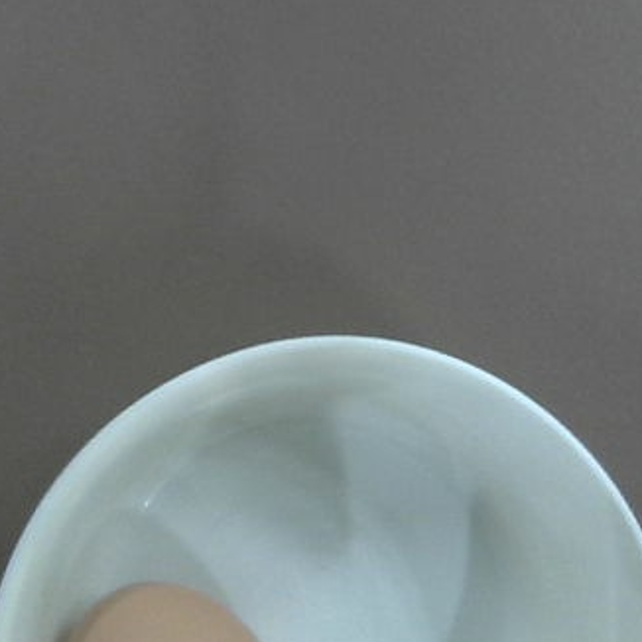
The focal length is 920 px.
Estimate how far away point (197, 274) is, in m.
0.21
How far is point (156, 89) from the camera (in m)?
0.21
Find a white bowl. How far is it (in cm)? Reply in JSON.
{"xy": [432, 528], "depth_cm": 20.1}
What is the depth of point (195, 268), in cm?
20.8
